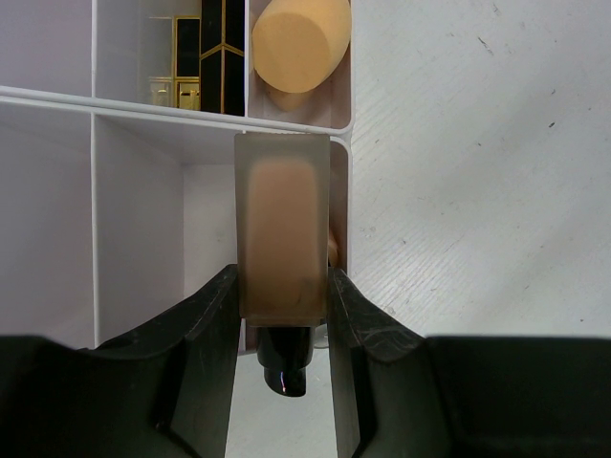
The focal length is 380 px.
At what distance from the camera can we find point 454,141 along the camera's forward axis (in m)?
0.250

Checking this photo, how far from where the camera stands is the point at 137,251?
0.160 meters

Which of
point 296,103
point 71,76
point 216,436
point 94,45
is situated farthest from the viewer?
point 71,76

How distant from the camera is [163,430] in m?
0.065

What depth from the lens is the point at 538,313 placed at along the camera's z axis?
0.838 ft

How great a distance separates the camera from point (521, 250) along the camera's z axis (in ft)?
0.833

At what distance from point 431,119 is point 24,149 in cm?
26.5

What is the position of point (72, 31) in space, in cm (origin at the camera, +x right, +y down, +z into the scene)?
(-15.0, -12.7, 23.7)

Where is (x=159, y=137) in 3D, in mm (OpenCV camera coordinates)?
(-62, -39, 159)

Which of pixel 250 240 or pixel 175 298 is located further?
pixel 175 298

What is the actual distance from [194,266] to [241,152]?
0.441ft

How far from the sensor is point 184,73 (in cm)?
21.4

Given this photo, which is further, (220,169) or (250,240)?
(220,169)

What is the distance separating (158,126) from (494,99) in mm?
217

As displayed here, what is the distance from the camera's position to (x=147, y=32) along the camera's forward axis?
0.174m

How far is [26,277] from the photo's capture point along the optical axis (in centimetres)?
23.8

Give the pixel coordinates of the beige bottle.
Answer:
[282,230]

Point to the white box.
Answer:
(144, 103)
